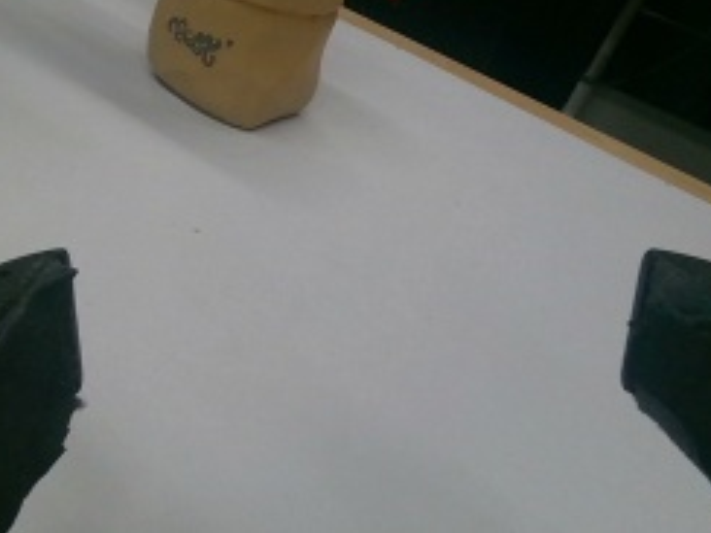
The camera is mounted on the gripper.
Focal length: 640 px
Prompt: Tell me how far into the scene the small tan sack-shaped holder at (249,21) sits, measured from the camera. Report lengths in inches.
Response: 10.2 in

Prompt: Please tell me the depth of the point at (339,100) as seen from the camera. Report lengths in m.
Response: 0.352 m

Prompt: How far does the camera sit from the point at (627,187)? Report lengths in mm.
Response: 379 mm

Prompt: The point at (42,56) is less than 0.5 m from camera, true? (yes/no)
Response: Yes

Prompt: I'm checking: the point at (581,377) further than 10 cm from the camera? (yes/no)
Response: Yes

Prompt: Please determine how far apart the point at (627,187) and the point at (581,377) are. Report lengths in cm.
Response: 18.9 cm

